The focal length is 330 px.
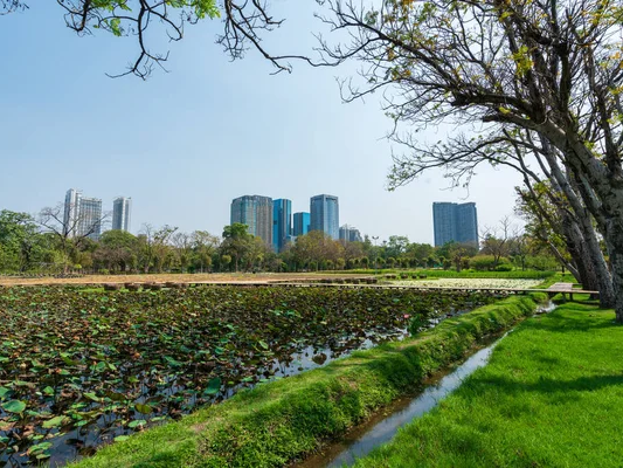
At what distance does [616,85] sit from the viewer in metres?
4.80

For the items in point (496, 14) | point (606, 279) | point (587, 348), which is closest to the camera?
point (496, 14)

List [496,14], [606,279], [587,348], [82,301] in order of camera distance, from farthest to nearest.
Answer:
[82,301] → [606,279] → [587,348] → [496,14]

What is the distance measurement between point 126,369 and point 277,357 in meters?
2.01

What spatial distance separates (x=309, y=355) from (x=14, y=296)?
12.8m

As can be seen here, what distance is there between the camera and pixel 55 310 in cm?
907

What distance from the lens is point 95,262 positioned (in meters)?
43.6

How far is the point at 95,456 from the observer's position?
222 centimetres

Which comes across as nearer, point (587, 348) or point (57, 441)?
point (57, 441)

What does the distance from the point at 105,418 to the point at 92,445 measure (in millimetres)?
421

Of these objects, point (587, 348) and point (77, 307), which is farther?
point (77, 307)

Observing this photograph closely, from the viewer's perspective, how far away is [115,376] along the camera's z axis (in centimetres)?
391

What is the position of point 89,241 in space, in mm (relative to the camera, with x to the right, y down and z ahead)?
(-30813, 1094, 46395)

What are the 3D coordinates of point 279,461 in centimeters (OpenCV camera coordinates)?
(-24, 173, 254)

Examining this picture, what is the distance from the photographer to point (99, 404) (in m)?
3.32

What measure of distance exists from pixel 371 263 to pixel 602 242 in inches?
1608

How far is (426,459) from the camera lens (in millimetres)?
2402

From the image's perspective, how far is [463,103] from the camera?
4635mm

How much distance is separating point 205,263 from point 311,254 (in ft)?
52.1

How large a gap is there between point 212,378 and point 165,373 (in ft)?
2.26

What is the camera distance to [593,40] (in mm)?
3858

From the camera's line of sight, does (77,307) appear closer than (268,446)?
No

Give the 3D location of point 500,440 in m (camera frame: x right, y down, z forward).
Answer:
(1.47, 1.61, 2.59)
